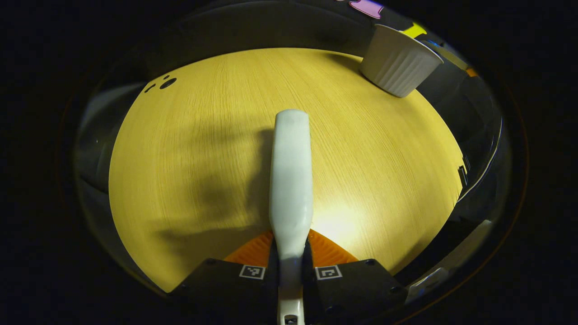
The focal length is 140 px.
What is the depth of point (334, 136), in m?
0.197
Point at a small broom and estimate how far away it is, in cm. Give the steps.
Position in the image: (291, 176)
Edge pixels: (269, 217), (312, 217)
Size in the image = 312 - 269 = 43 px
Real size ≈ 3.3 cm
Depth = focal length × real size / size in the image = 140 × 3.3 / 43 = 10.7 cm
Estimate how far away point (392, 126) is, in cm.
22.1
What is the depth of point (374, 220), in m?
0.162
